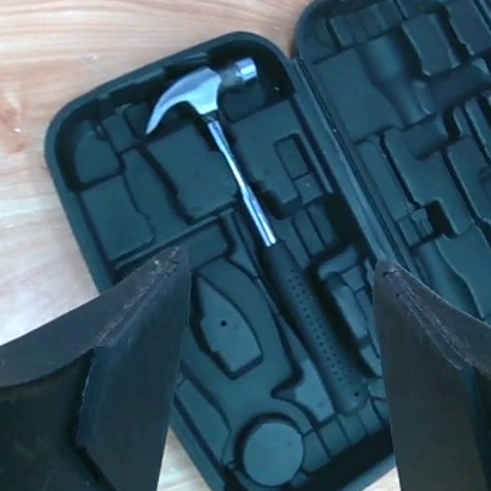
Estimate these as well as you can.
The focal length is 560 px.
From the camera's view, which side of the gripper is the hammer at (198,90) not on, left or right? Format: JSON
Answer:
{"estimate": "right"}
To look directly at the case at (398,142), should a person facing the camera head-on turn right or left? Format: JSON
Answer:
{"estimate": "left"}
